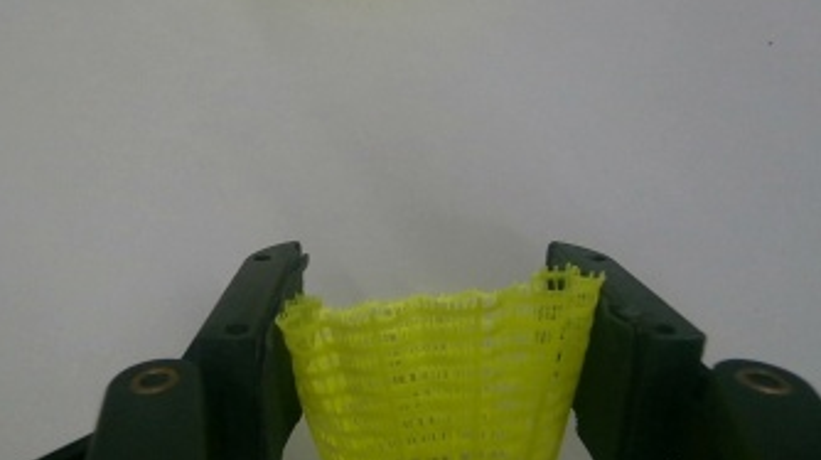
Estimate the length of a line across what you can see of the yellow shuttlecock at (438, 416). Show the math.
Real size: about 3.9 cm
Edges: (313, 431), (572, 402)
Size in pixels = sqrt((572 - 313)^2 + (431 - 402)^2) = 261 px
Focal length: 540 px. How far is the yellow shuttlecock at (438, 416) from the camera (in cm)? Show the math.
Depth = focal length * real size / size in pixels = 540 * 3.9 / 261 = 8.1 cm
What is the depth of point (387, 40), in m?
0.172
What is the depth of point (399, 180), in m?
0.150
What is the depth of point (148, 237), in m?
0.139
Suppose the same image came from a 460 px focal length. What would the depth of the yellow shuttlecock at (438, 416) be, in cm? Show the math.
Depth = focal length * real size / size in pixels = 460 * 3.9 / 261 = 6.9 cm
